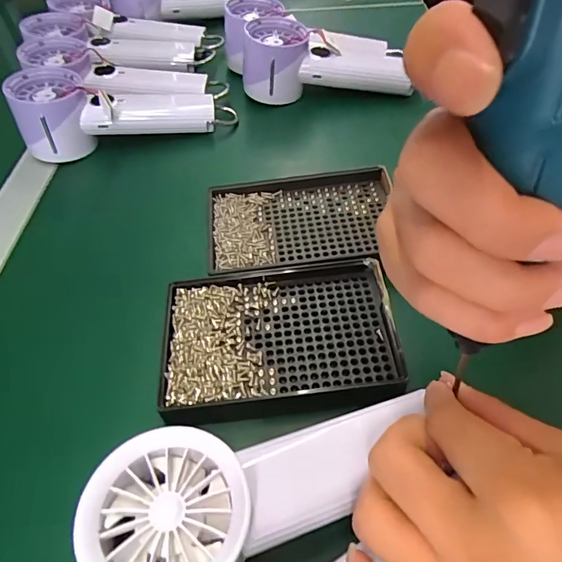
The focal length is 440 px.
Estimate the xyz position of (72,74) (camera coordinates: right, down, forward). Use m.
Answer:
(-0.196, -0.194, 0.417)

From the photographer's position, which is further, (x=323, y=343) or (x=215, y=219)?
(x=215, y=219)

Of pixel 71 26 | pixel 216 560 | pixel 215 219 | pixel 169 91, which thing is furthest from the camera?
pixel 71 26

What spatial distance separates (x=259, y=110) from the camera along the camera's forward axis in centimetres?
45.8

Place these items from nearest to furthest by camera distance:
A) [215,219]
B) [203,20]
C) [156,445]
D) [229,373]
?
1. [156,445]
2. [229,373]
3. [215,219]
4. [203,20]

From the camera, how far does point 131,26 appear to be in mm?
526

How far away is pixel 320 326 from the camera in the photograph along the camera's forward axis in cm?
27.4

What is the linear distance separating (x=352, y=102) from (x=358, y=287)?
0.251 m

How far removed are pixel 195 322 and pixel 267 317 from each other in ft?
0.149

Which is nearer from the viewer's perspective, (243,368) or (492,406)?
(492,406)

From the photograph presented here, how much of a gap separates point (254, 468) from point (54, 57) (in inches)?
17.93

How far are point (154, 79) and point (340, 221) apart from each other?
26.7 centimetres

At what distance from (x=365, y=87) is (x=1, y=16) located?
93.5 centimetres

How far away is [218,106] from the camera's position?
45.4 centimetres

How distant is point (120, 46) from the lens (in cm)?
49.6

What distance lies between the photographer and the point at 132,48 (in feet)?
1.631

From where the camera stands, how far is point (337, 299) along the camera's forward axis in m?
0.287

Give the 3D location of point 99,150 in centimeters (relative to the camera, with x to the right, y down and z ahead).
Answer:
(-17.5, -12.5, 42.8)

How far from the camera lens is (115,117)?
403mm

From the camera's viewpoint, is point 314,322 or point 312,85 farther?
point 312,85

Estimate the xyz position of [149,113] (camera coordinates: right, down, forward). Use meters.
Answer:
(-0.122, -0.156, 0.412)

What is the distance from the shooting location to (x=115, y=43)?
500mm

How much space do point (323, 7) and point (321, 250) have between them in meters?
0.457
